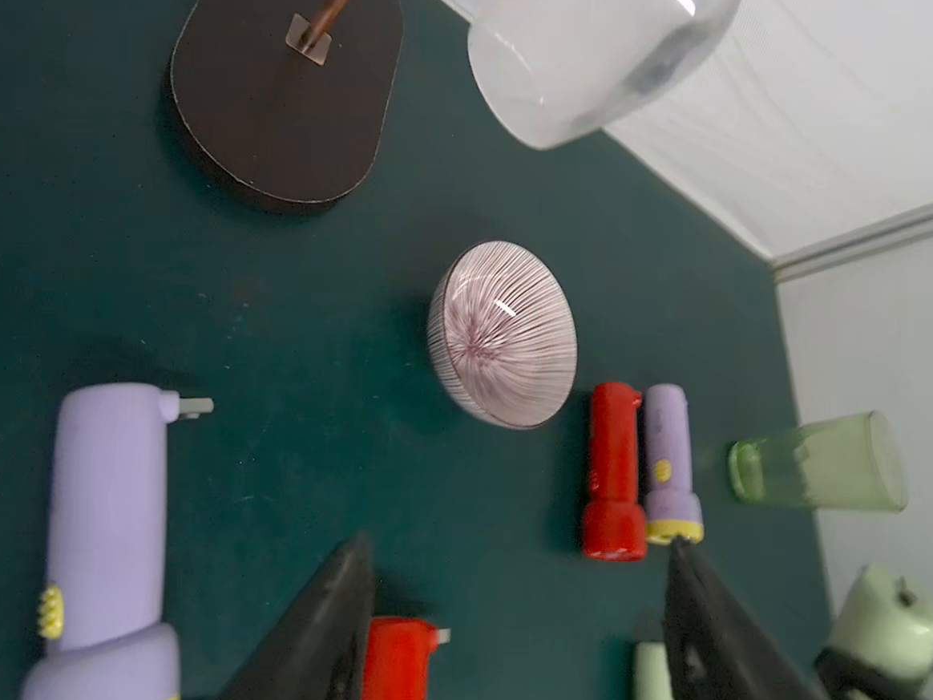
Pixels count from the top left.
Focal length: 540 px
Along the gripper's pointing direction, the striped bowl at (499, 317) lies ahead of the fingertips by 27cm.
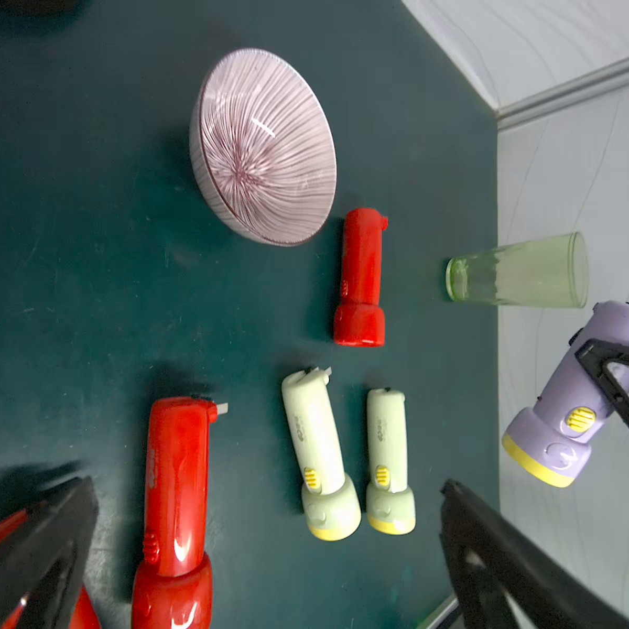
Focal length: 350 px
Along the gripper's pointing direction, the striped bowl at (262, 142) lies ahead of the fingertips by 22cm.
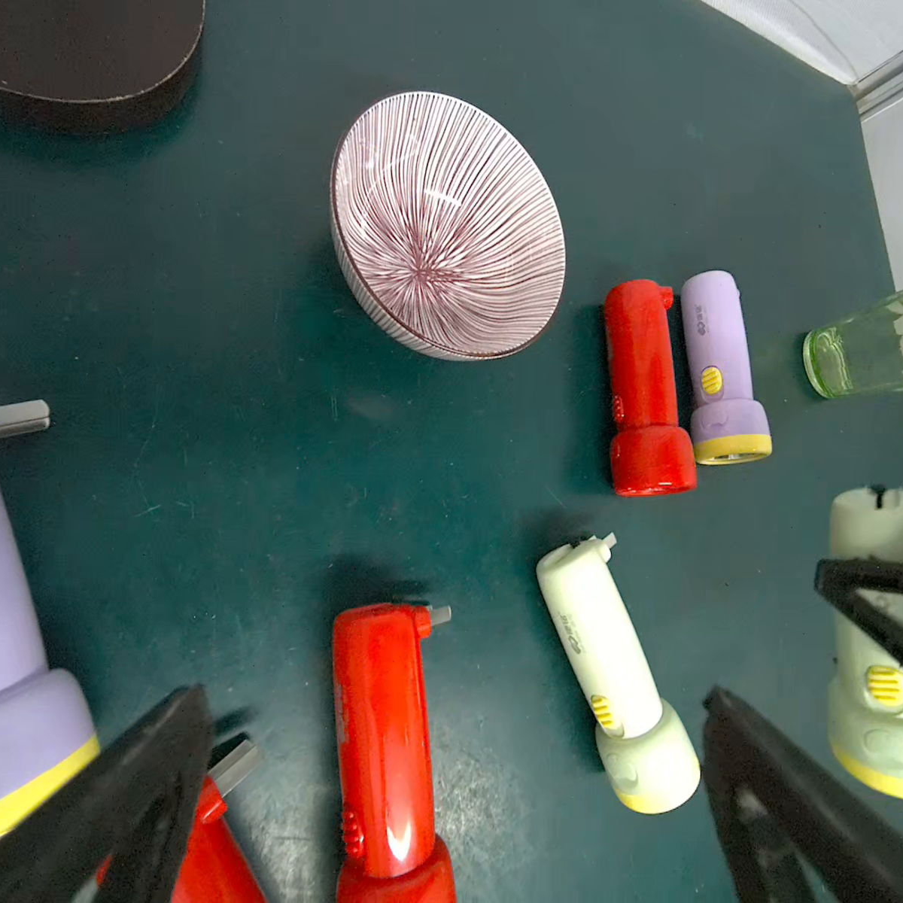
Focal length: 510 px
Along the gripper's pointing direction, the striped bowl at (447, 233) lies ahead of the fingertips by 21cm.
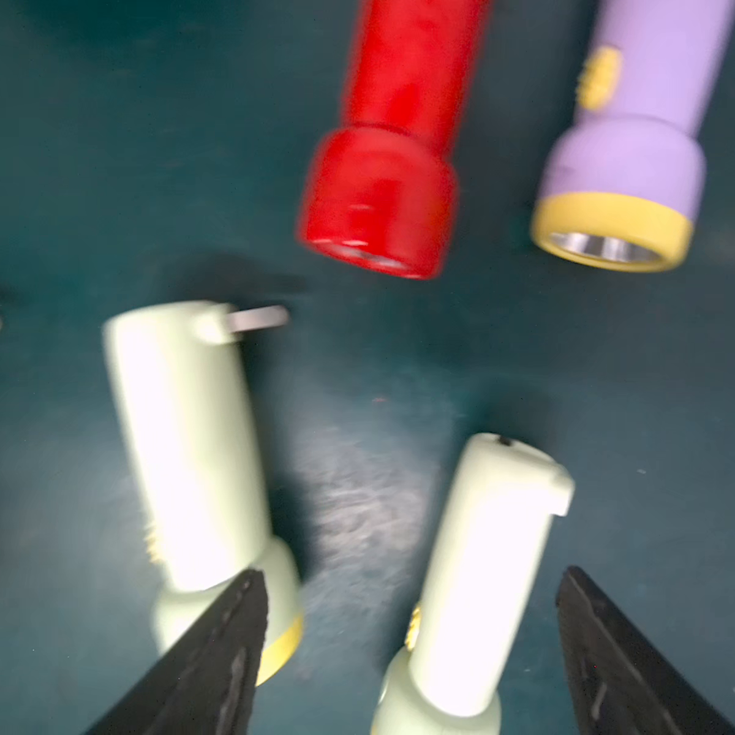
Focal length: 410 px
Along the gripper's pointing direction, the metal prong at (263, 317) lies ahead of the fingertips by 8cm.
